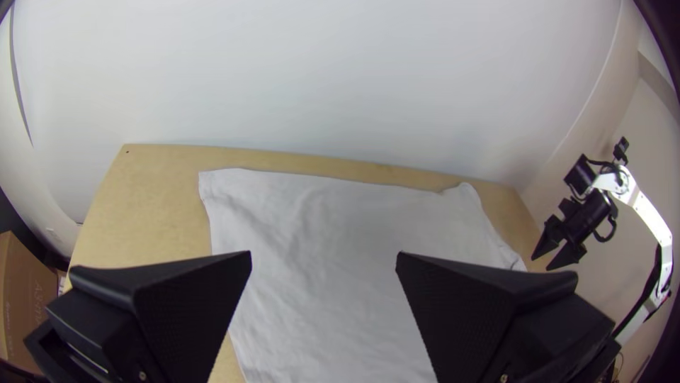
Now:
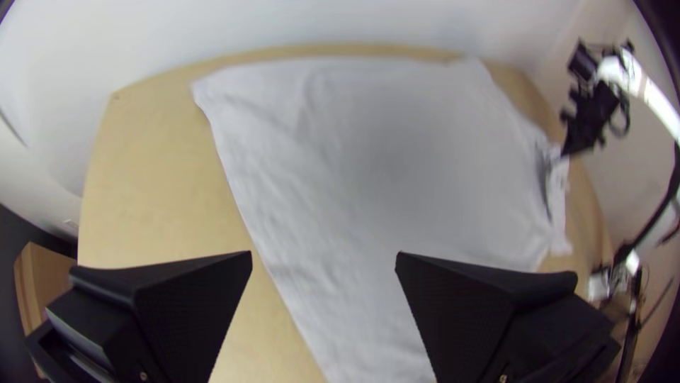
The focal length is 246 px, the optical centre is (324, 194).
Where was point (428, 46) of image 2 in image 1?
[427, 169]
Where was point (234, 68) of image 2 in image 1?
[242, 167]
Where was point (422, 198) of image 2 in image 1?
[389, 331]
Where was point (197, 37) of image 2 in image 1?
[214, 122]
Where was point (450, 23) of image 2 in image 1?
[452, 148]
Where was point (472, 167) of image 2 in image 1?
hidden
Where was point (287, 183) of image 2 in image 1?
[270, 301]
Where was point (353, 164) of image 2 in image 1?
[333, 294]
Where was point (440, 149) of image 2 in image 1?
hidden
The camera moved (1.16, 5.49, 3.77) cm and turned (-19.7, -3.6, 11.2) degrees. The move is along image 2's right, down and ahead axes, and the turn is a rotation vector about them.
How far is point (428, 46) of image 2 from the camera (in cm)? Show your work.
Same point in image 1: (427, 169)
Lens distortion: too large to triangulate
Estimated depth: about 50.4 cm
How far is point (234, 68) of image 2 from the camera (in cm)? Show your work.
Same point in image 1: (242, 167)
Lens distortion: too large to triangulate
Estimated depth: about 37.3 cm
